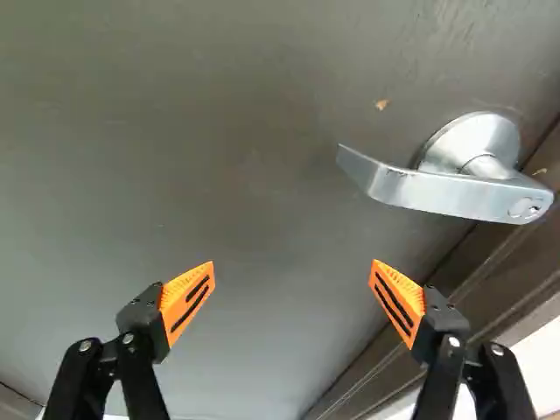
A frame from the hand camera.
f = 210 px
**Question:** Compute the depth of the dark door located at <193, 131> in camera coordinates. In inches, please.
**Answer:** 7 in

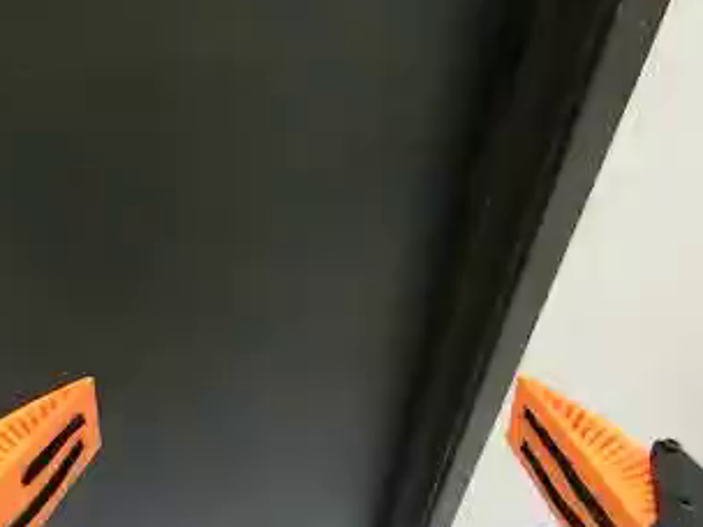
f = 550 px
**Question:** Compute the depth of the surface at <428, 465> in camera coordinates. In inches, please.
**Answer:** 29 in

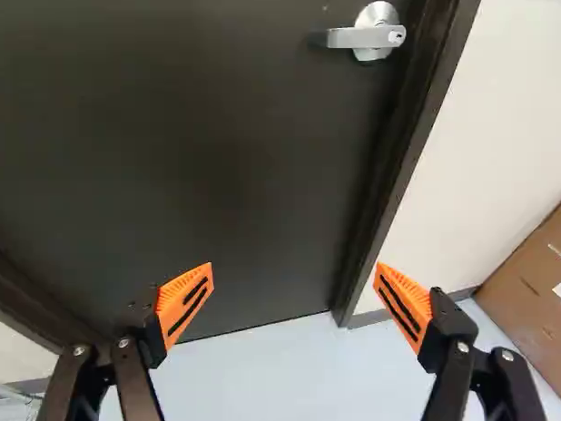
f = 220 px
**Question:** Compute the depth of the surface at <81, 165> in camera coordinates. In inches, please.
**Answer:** 17 in

